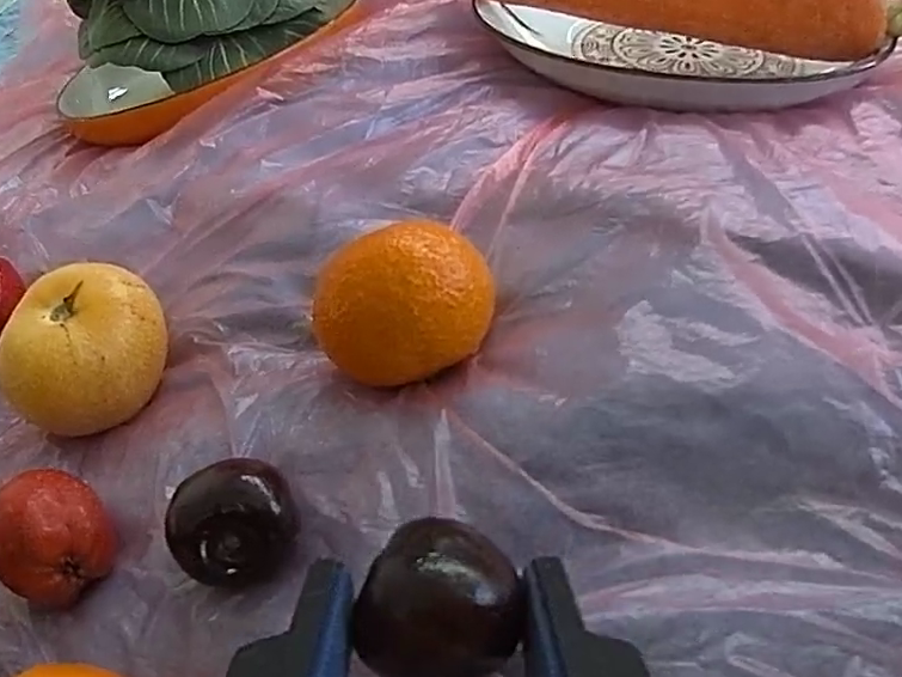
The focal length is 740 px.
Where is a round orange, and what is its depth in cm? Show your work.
Position in the image: (405, 302)
Opposite edges: (321, 344), (485, 261)
Size in pixels = sqrt((485 - 321)^2 + (344 - 261)^2) = 184 px
Real size: about 4.5 cm
Depth = focal length * real size / size in pixels = 740 * 4.5 / 184 = 18.1 cm
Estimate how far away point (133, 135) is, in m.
0.298
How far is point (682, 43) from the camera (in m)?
0.267
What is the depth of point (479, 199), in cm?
21.9
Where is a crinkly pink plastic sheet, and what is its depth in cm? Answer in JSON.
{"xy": [784, 377], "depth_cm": 14.9}
